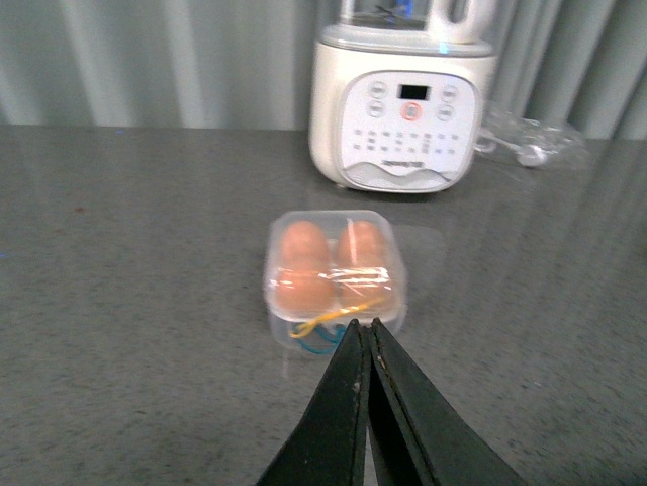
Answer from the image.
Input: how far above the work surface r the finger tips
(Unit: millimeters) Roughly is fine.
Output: Around 154 millimeters
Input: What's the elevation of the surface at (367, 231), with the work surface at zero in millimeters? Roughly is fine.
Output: Around 60 millimeters
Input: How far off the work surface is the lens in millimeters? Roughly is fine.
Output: Around 228 millimeters
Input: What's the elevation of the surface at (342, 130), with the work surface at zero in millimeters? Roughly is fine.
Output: Around 89 millimeters
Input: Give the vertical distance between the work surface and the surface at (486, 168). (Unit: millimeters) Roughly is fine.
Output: Around 0 millimeters
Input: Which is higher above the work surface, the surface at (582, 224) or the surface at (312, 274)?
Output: The surface at (312, 274)
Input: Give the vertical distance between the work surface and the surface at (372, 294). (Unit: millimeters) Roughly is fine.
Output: Around 49 millimeters
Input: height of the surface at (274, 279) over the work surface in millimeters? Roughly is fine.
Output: Around 51 millimeters
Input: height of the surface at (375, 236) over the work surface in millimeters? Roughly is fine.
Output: Around 58 millimeters
